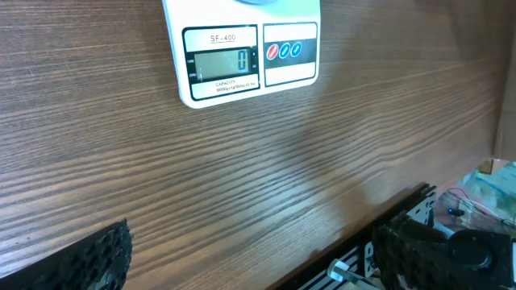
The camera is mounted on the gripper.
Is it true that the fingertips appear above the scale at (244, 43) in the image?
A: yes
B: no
B: no
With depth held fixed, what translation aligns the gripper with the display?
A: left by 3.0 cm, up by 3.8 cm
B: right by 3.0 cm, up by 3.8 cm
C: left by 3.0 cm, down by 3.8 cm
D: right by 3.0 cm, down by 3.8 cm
A: left by 3.0 cm, up by 3.8 cm
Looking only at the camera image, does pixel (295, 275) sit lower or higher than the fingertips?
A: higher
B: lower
B: lower
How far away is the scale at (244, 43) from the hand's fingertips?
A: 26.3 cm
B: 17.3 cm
B: 17.3 cm
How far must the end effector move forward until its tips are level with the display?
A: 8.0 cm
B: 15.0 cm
B: 15.0 cm
